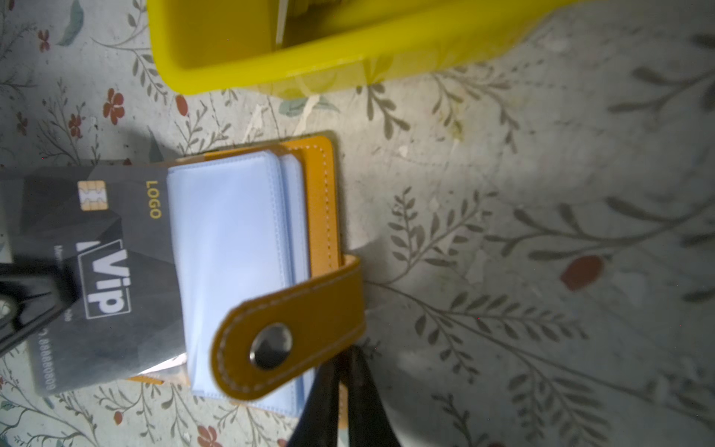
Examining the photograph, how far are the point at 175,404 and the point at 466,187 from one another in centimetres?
17.6

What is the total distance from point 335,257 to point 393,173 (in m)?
0.03

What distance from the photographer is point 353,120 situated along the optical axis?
3.41 inches

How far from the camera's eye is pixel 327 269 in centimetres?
9.0

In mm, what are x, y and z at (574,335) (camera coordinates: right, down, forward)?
(66, 31, 71)

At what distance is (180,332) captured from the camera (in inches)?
4.52

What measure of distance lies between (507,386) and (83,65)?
9.24 inches

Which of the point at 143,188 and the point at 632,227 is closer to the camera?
the point at 632,227

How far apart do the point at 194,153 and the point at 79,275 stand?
0.06 meters

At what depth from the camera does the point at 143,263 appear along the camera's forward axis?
10.8 centimetres

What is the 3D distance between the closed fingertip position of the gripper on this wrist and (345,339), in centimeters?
2.7

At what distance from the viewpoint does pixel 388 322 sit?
90 millimetres

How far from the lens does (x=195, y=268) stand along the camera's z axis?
10.7cm

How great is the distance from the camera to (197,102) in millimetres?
109

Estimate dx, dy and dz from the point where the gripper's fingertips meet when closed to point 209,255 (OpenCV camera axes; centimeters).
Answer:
(-5.5, -3.6, 0.9)

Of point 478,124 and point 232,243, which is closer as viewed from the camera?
point 478,124

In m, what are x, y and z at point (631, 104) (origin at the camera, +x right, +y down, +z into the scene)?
(0.071, -0.027, 0.062)

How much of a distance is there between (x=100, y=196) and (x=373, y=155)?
11.2cm

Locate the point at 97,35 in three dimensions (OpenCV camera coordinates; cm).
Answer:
(-12.6, -8.7, 12.7)

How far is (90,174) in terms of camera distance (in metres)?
0.10

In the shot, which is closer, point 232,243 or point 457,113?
point 457,113

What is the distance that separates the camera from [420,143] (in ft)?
0.26

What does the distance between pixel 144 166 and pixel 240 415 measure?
0.380ft

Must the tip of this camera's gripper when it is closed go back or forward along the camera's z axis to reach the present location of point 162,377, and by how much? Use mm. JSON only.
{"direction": "forward", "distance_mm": 25}

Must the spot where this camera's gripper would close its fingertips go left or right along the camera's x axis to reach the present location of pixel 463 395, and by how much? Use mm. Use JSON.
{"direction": "right", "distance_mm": 41}
